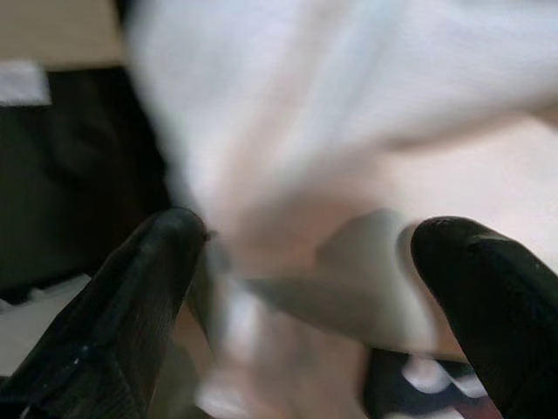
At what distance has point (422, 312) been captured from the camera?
10.9 cm

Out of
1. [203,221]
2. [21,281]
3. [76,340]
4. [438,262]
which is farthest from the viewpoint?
[21,281]

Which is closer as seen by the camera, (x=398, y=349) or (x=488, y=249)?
(x=488, y=249)

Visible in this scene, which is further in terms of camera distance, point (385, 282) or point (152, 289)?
point (385, 282)

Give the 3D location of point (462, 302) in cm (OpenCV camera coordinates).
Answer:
(4.2, 2.2, 7.9)

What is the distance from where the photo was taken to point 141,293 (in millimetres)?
67

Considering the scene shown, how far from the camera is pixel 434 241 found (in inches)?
3.54

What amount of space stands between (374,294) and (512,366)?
4.7cm

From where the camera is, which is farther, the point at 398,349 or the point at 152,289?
the point at 398,349

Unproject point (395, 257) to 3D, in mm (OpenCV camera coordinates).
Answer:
(36, 16, 108)

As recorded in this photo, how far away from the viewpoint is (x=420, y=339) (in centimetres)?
11.1

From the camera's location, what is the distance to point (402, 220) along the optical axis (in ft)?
0.345

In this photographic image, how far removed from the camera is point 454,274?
0.266 ft

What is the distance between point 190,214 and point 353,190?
0.047m

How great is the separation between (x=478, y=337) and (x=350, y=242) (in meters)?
0.043

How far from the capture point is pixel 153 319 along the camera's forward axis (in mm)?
72

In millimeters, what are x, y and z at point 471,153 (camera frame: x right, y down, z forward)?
(56, -15, 101)

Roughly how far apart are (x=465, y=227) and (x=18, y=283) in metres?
1.035

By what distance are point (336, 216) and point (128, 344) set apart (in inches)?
2.59

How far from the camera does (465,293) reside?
0.254 feet

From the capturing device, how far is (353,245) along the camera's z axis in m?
0.109

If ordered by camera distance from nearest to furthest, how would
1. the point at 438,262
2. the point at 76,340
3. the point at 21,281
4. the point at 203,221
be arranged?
the point at 76,340
the point at 438,262
the point at 203,221
the point at 21,281
